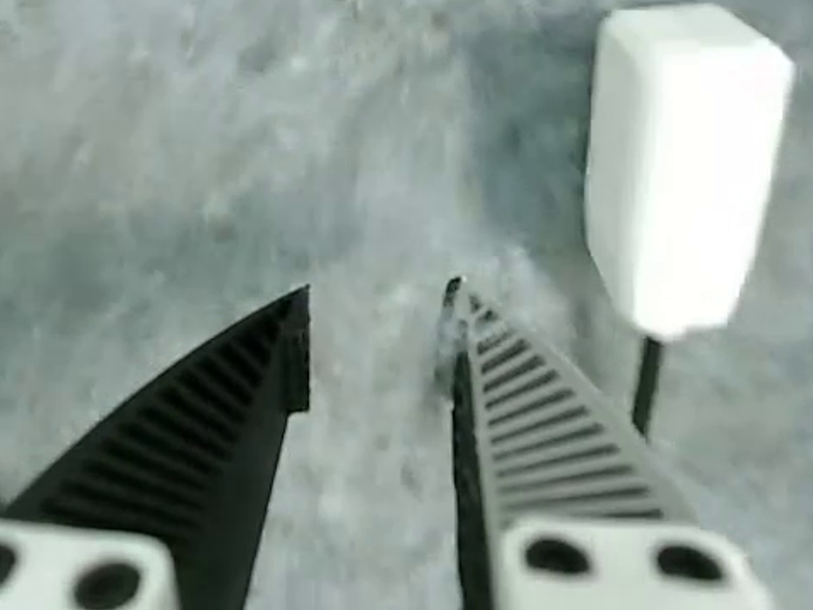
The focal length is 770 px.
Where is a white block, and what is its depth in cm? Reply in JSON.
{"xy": [687, 168], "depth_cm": 11.8}
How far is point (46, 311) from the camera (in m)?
0.159
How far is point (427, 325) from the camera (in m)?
0.160
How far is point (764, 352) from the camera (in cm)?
16.5
